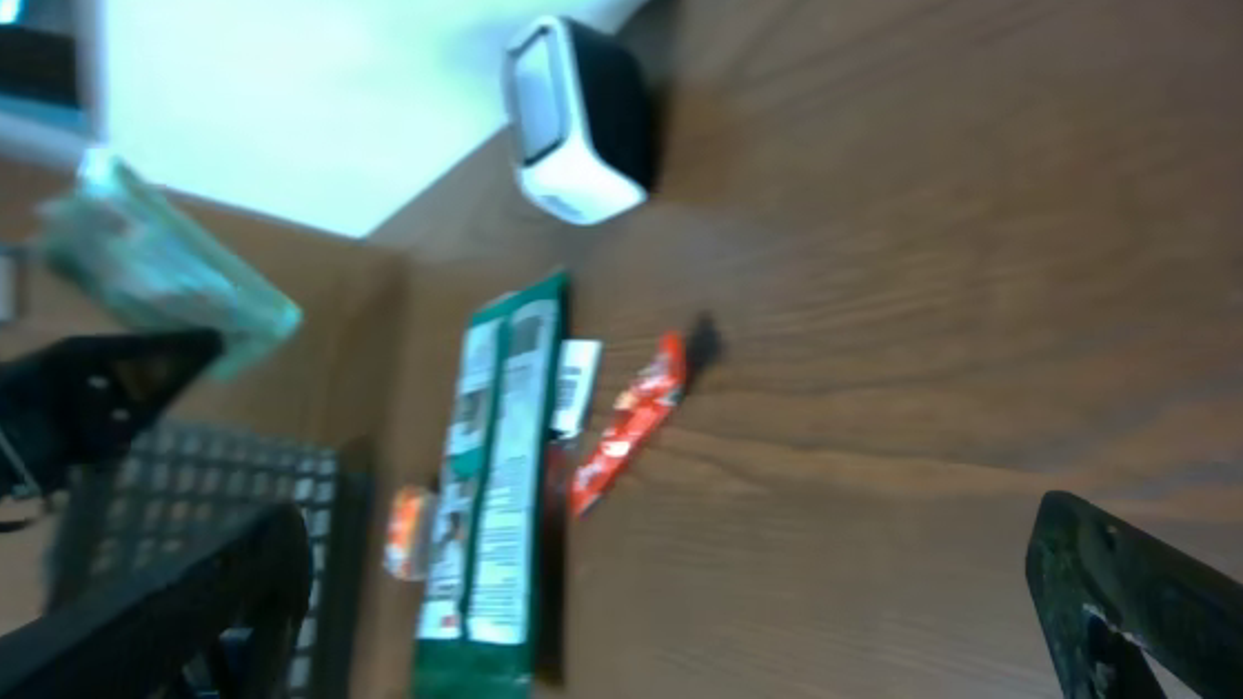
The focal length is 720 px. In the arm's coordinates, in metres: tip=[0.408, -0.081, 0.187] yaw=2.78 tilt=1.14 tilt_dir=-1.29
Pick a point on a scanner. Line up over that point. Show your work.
Scanner: at (580, 118)
Where the gripper would land: (1206, 577)
Gap right in the image ~ -0.257 m
Gap up in the image ~ 0.275 m
Image right, in the arm's axes = (cos(yaw), sin(yaw)) = (cos(2.78), sin(2.78)) = (-0.935, 0.354)
Image up, in the arm's axes = (-sin(yaw), cos(yaw)) = (-0.354, -0.935)
Move = gap right * image right + gap up * image up = -0.257 * (-0.935, 0.354) + 0.275 * (-0.354, -0.935) = (0.143, -0.348) m
Target = tip + move = (0.408, -0.081) + (0.143, -0.348) = (0.551, -0.429) m
Length of the move = sqrt(0.143**2 + (-0.348)**2) = 0.376 m
Lined up before the move (within 0.02 m)? 0.376 >= 0.02, so no
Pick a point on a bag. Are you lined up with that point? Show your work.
Bag: at (165, 265)
Where the gripper would land: (1206, 577)
Gap right in the image ~ -0.363 m
Gap up in the image ~ 0.156 m
Image right, in the arm's axes = (cos(yaw), sin(yaw)) = (cos(2.78), sin(2.78)) = (-0.935, 0.354)
Image up, in the arm's axes = (-sin(yaw), cos(yaw)) = (-0.354, -0.935)
Move = gap right * image right + gap up * image up = -0.363 * (-0.935, 0.354) + 0.156 * (-0.354, -0.935) = (0.284, -0.274) m
Target = tip + move = (0.408, -0.081) + (0.284, -0.274) = (0.692, -0.355) m
Length of the move = sqrt(0.284**2 + (-0.274)**2) = 0.395 m
Lined up (within 0.02 m)? 0.395 >= 0.02, so no
